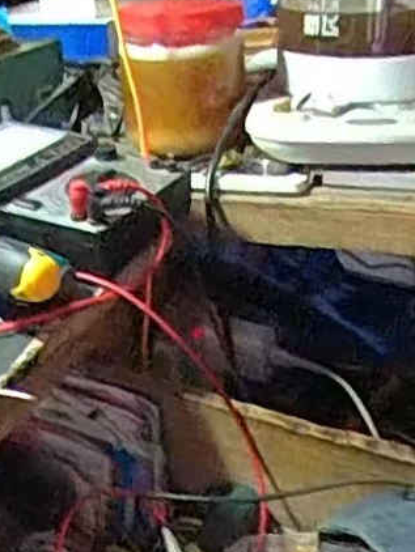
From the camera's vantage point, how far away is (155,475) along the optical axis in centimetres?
53.2

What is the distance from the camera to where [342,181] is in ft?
1.844

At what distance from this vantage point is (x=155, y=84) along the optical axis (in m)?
0.600

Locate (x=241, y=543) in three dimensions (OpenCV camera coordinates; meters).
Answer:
(0.021, 0.165, 0.517)

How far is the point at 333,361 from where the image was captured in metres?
0.883

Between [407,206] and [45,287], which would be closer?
[45,287]

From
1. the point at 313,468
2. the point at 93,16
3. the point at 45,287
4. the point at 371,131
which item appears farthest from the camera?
the point at 93,16

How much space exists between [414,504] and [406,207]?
8.49 inches

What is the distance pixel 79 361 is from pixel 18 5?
1.764 feet

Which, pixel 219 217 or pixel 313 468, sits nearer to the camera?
pixel 313 468

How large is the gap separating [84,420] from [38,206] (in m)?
0.142

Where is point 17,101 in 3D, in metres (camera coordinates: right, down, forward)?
(-0.154, -0.142, 0.674)

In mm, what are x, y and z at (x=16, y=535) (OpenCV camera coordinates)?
(-115, 157, 495)

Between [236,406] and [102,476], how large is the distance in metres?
0.100

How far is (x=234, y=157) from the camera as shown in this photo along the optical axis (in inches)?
23.39

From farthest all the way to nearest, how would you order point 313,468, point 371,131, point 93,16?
1. point 93,16
2. point 371,131
3. point 313,468

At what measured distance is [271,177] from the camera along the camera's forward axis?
0.574 metres

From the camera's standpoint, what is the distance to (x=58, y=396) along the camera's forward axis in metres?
0.540

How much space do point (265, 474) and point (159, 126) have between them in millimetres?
262

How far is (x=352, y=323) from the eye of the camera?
2.860 feet

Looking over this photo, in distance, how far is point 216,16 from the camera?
586mm

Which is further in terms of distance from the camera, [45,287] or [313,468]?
[313,468]

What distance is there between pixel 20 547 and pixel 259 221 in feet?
0.855
